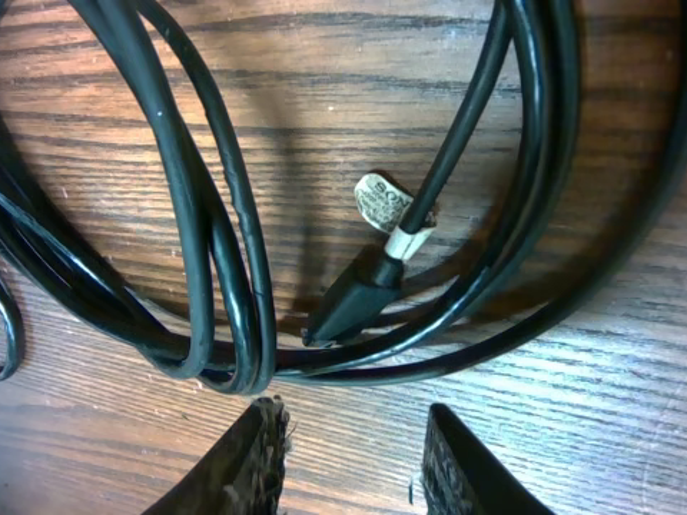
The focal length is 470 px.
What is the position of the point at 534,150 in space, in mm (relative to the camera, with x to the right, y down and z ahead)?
(31, -17, 74)

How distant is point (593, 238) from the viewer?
0.08 metres

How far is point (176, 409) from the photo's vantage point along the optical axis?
0.17 meters

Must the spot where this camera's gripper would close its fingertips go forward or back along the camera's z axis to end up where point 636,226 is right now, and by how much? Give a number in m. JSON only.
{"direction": "back", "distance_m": 0.020}

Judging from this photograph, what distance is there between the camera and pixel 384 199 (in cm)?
9.1

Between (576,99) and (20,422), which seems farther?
(20,422)

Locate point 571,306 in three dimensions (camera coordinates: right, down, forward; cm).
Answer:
(4.3, 0.9, 8.5)

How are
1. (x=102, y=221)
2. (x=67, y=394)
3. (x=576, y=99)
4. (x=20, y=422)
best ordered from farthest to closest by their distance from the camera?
(x=20, y=422), (x=67, y=394), (x=102, y=221), (x=576, y=99)

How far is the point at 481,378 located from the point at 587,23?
7.4cm

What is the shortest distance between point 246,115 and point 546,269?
0.07m

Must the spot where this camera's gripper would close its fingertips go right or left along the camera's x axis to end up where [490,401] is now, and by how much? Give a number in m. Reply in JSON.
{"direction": "right", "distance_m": 0.031}

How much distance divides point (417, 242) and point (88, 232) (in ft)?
0.32

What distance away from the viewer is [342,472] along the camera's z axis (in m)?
0.15

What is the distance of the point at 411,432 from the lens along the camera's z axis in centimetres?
12.4

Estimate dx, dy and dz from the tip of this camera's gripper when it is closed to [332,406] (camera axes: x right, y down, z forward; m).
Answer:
(-0.006, 0.008, 0.037)

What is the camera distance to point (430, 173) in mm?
83

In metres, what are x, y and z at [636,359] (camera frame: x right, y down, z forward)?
(0.057, 0.020, 0.088)

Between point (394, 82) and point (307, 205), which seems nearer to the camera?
point (394, 82)

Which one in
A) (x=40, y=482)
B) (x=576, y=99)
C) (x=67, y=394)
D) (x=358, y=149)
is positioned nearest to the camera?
(x=576, y=99)

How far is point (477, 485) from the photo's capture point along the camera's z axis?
61 mm

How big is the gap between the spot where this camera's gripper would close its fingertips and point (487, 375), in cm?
3.2

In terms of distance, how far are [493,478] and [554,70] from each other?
60 mm

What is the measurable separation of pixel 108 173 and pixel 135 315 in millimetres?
42

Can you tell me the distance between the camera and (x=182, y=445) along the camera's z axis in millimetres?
179

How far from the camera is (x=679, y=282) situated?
78 millimetres

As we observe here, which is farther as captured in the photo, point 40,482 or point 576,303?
point 40,482
